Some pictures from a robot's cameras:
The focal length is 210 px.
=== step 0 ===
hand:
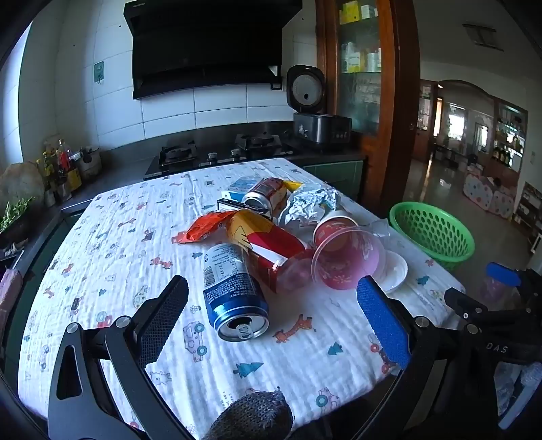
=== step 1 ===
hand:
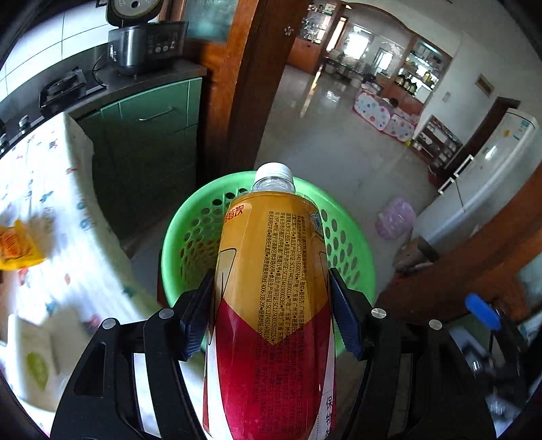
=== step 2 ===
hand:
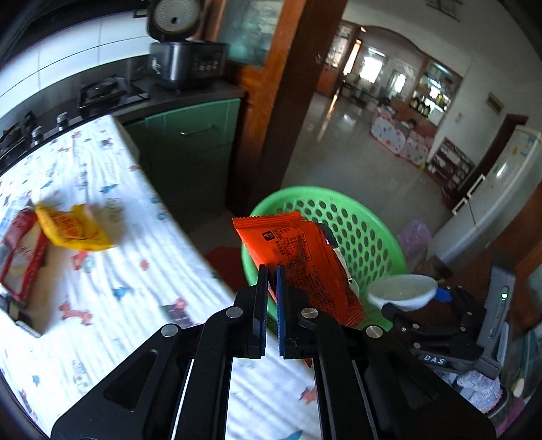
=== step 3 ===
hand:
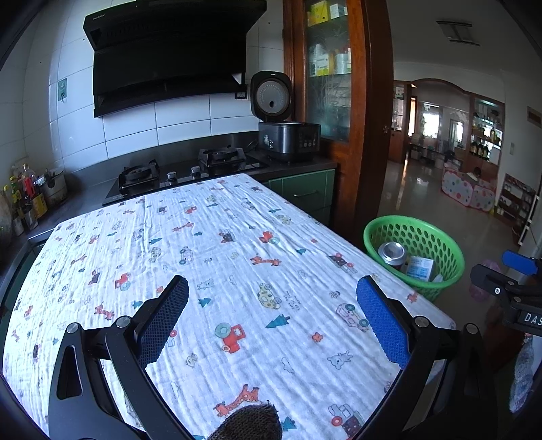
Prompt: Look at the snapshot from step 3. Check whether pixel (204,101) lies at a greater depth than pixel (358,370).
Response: Yes

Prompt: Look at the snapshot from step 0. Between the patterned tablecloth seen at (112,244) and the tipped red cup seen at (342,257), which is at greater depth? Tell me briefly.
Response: It would be the patterned tablecloth.

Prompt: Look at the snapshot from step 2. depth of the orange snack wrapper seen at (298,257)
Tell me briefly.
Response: Roughly 0.128 metres.

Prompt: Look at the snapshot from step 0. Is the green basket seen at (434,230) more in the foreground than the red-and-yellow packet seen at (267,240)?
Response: No

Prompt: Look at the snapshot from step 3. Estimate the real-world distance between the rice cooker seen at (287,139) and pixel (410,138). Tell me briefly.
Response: Estimated: 5.526 metres.

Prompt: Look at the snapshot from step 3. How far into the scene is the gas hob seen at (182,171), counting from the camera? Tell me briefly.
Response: About 0.928 metres from the camera.

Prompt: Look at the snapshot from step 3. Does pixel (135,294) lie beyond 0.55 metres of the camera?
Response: No

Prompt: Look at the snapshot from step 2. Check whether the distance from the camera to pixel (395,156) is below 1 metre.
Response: No

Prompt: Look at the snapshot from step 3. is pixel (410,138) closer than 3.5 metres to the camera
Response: No

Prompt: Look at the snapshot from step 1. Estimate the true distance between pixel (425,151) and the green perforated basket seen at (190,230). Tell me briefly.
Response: Best guess: 3.961 metres.

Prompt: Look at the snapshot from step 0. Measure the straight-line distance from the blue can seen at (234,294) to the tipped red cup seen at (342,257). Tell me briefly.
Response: They're about 0.179 metres apart.

